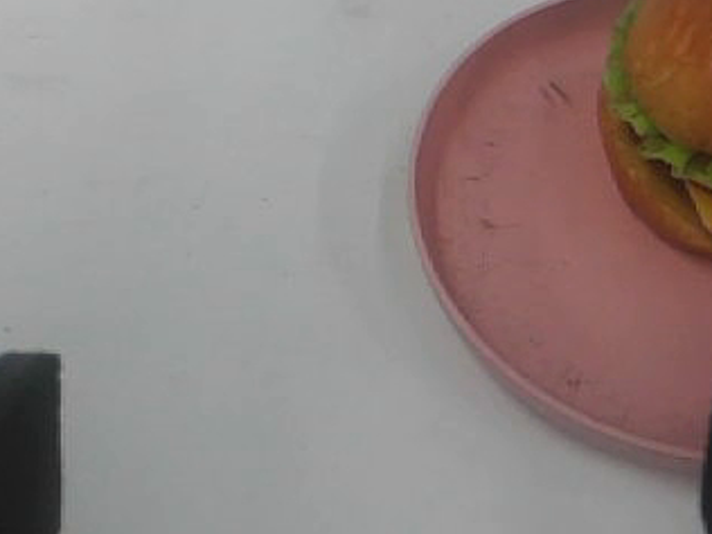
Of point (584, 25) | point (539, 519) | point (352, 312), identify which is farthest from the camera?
point (584, 25)

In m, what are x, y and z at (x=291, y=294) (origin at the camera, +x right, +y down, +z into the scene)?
(-0.023, 0.010, 0.413)

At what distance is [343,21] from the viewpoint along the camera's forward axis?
48.9 centimetres

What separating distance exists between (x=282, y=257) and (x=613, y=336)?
0.404ft

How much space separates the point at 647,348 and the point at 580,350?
0.023 m

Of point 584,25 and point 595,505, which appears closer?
point 595,505

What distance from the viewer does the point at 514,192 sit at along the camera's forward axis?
0.429 metres

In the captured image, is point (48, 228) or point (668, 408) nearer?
point (668, 408)

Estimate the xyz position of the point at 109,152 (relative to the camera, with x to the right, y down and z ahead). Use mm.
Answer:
(-99, -46, 451)

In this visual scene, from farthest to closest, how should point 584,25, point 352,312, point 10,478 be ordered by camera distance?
point 584,25 → point 352,312 → point 10,478

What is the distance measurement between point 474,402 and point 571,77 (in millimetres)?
149

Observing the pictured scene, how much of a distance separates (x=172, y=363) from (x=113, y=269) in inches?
1.84

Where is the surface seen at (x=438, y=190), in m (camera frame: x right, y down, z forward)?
(0.031, -0.029, 0.426)

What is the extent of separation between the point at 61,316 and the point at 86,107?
0.328 feet

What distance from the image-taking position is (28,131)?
458mm

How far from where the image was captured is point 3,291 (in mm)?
417

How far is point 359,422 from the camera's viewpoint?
1.264 feet

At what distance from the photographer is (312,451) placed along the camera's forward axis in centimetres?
38.1

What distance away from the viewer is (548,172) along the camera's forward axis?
17.08 inches

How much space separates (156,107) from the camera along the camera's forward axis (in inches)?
18.27

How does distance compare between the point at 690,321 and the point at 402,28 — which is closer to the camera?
the point at 690,321

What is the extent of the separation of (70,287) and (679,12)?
237 millimetres

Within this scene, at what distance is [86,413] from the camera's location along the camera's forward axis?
1.280 feet
